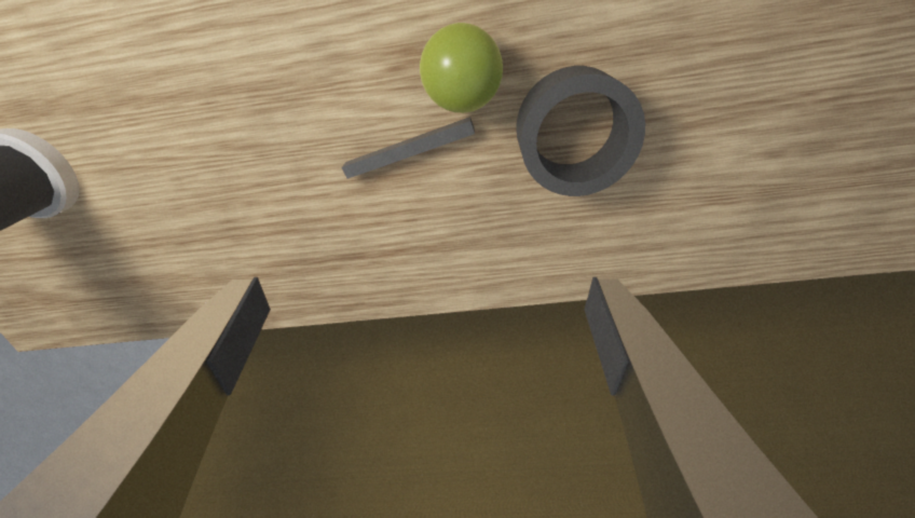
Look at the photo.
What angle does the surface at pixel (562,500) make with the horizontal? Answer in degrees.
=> Approx. 90 deg.
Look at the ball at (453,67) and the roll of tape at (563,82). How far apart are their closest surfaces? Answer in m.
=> Approx. 0.030 metres.
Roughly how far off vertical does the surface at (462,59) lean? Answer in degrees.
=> Approx. 70 deg.
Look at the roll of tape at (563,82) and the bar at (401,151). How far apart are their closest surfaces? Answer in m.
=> Approx. 0.039 metres.
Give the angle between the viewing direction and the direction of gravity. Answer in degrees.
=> Approx. 32 deg.
